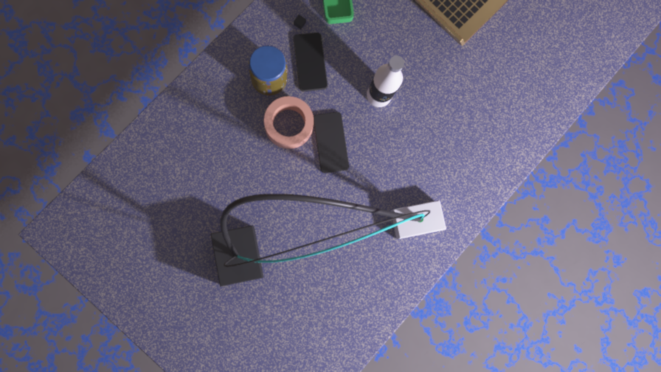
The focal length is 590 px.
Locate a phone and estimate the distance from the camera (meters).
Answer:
(330, 142), 1.386 meters

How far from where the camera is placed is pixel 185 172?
136.1cm

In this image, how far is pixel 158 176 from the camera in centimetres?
135.5

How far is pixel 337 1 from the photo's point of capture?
1.438 m

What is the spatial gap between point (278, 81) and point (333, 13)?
0.256 meters

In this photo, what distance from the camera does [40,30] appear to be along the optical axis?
225.8cm

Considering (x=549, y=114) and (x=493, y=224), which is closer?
(x=549, y=114)

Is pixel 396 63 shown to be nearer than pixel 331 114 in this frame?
Yes

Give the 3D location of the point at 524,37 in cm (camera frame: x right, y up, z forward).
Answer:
(48.0, 36.8, 146.5)

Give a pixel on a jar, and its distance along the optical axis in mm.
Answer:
(268, 70), 1286 mm

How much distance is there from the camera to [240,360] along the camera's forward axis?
1.316 meters

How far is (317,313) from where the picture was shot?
134.2 centimetres

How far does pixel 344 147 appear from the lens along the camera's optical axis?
1387 millimetres

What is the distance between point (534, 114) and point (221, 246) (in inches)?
31.90

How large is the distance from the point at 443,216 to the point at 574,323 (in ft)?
4.005

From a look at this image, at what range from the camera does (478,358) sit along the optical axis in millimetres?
2220

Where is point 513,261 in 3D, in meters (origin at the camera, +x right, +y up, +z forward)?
(0.706, -0.291, 2.277)

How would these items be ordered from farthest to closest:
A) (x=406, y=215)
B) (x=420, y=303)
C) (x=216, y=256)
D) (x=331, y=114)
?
(x=420, y=303)
(x=331, y=114)
(x=216, y=256)
(x=406, y=215)

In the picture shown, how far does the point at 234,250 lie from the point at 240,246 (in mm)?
34

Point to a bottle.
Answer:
(386, 82)
